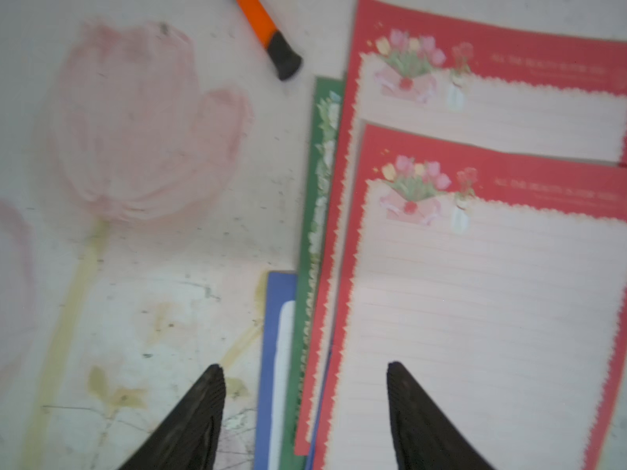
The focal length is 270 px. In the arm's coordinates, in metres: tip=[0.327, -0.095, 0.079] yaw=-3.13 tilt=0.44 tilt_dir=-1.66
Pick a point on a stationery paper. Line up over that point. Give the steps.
Stationery paper: pixel (500, 249)
Where the gripper would land: (300, 316)
Error right in the image: about 0.119 m
Error up in the image: about 0.037 m
Image right, in the arm's axes = (cos(yaw), sin(yaw)) = (cos(-3.13), sin(-3.13)) = (-1.000, -0.012)
Image up, in the arm's axes = (-sin(yaw), cos(yaw)) = (0.012, -1.000)
Move = error right * image right + error up * image up = 0.119 * (-1.000, -0.012) + 0.037 * (0.012, -1.000) = (-0.119, -0.038) m
Goal = tip + move = (0.327, -0.095) + (-0.119, -0.038) = (0.208, -0.133) m
Distance to move = sqrt((-0.119)^2 + (-0.038)^2) = 0.125 m
Already lined up (within 0.02 m)? 0.125 >= 0.02, so no
